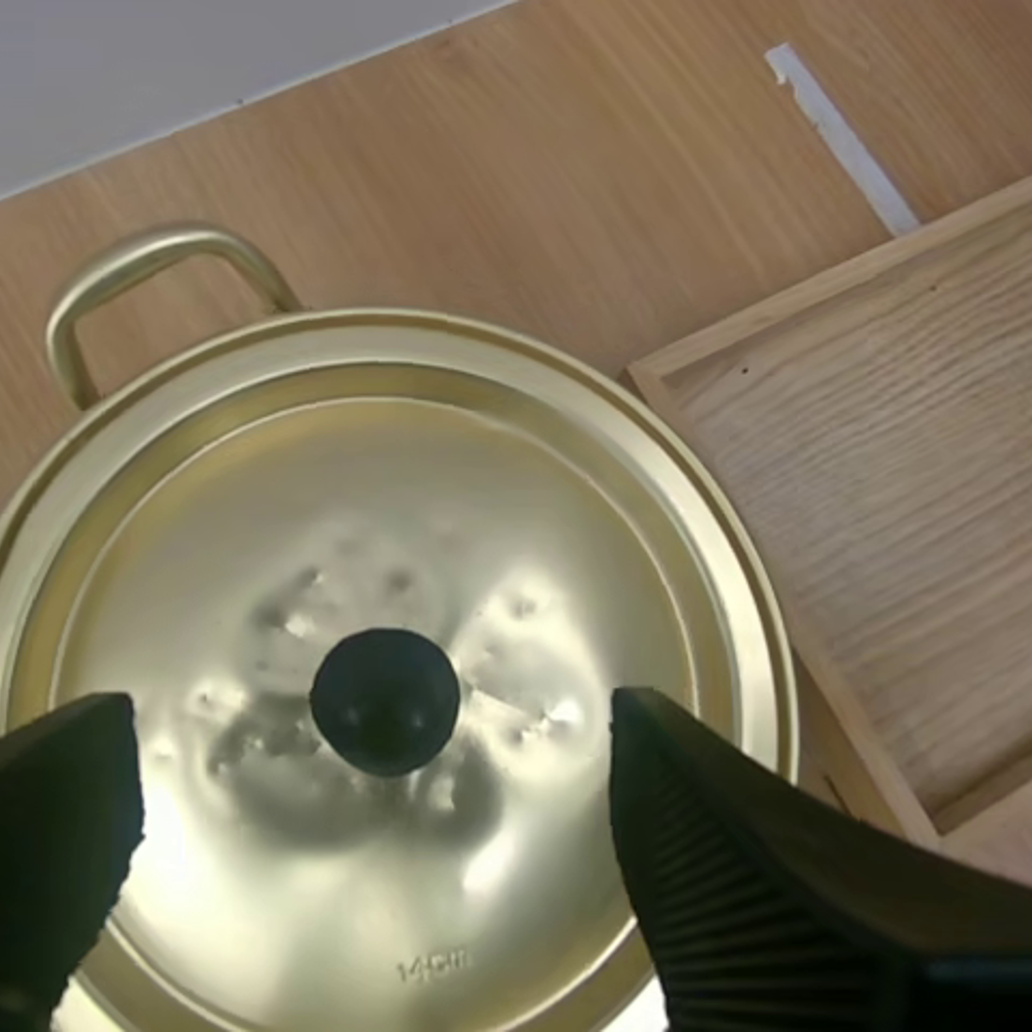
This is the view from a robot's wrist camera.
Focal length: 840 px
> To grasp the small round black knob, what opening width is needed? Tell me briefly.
The span of the small round black knob from edge to edge is 2.5 centimetres.
